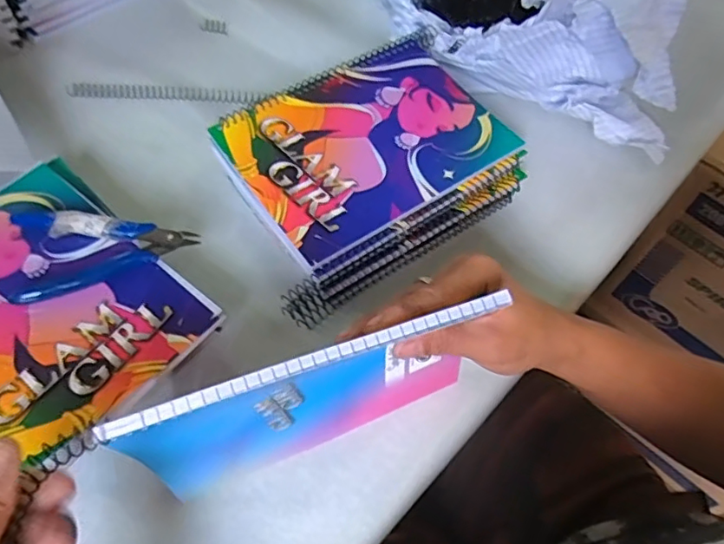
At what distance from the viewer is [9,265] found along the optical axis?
0.390m

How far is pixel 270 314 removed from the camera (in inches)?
16.67

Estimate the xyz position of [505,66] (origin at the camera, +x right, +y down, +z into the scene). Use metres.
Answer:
(0.129, -0.183, 0.496)

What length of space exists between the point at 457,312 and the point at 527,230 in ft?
0.737

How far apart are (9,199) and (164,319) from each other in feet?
0.522

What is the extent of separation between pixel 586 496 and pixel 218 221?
0.382 meters

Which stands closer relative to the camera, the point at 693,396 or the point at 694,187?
the point at 693,396

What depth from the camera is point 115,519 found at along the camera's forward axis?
0.350 meters

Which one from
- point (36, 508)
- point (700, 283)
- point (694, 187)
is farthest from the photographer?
point (700, 283)

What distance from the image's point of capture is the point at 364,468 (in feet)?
1.211

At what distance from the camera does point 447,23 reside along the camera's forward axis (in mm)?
530

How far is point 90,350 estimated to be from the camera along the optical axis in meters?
0.357

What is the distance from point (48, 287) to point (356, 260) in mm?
206

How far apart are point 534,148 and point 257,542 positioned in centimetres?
38.7

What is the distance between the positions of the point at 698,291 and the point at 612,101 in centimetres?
29.5

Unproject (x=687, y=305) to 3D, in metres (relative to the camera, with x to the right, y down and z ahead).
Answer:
(0.415, 0.043, 0.701)

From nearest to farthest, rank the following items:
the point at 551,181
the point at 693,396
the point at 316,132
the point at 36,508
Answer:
the point at 36,508 → the point at 693,396 → the point at 316,132 → the point at 551,181

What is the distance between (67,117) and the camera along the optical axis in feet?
1.705

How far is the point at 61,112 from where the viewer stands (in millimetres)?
523

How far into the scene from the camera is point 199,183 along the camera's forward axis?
1.613 ft

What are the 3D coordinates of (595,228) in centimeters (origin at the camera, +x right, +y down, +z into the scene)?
(20.2, -3.7, 47.8)

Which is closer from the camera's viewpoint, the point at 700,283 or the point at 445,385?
the point at 445,385

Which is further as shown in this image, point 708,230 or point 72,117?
point 708,230
